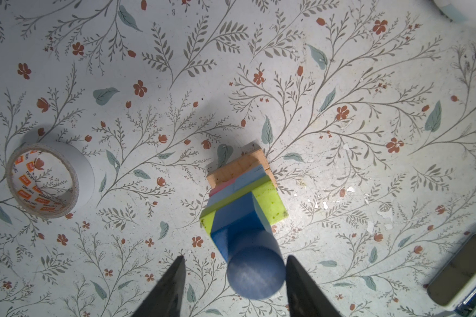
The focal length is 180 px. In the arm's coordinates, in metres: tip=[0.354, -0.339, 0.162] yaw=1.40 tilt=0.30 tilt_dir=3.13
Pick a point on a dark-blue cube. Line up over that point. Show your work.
Dark-blue cube: pixel (236, 217)
Going straight down, the gripper lands at: (233, 268)
Error right in the image ≈ 0.001 m
Error up in the image ≈ 0.018 m
Image right, in the arm's axes = (cos(yaw), sin(yaw)) = (cos(1.40), sin(1.40)) = (0.170, 0.985)
Image up, in the arm's axes = (-sin(yaw), cos(yaw)) = (-0.985, 0.170)
Move = error right × image right + error up × image up = 0.001 × (0.170, 0.985) + 0.018 × (-0.985, 0.170) = (-0.018, 0.004) m
New position = tip + move = (0.354, -0.339) + (-0.018, 0.004) = (0.336, -0.335) m
Length of the move = √((-0.018)² + 0.004²) = 0.018 m
Already lined up (within 0.02 m)? 0.018 < 0.02, so yes
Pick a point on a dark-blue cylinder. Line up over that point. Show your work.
Dark-blue cylinder: pixel (255, 271)
Going straight down, the gripper lands at: (233, 268)
Error right in the image ≈ 0.011 m
Error up in the image ≈ 0.003 m
Image right, in the arm's axes = (cos(yaw), sin(yaw)) = (cos(1.40), sin(1.40)) = (0.170, 0.985)
Image up, in the arm's axes = (-sin(yaw), cos(yaw)) = (-0.985, 0.170)
Move = error right × image right + error up × image up = 0.011 × (0.170, 0.985) + 0.003 × (-0.985, 0.170) = (-0.001, 0.011) m
New position = tip + move = (0.354, -0.339) + (-0.001, 0.011) = (0.353, -0.328) m
Length of the move = √((-0.001)² + 0.011²) = 0.011 m
Already lined up (within 0.02 m)? 0.011 < 0.02, so yes
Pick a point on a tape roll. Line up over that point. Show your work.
Tape roll: pixel (48, 180)
Going straight down, the gripper lands at: (233, 268)
Error right in the image ≈ -0.259 m
Error up in the image ≈ 0.001 m
Image right, in the arm's axes = (cos(yaw), sin(yaw)) = (cos(1.40), sin(1.40)) = (0.170, 0.985)
Image up, in the arm's axes = (-sin(yaw), cos(yaw)) = (-0.985, 0.170)
Move = error right × image right + error up × image up = -0.259 × (0.170, 0.985) + 0.001 × (-0.985, 0.170) = (-0.045, -0.255) m
New position = tip + move = (0.354, -0.339) + (-0.045, -0.255) = (0.309, -0.594) m
Length of the move = √((-0.045)² + (-0.255)²) = 0.259 m
Already lined up (within 0.02 m)? 0.259 ≥ 0.02, so no
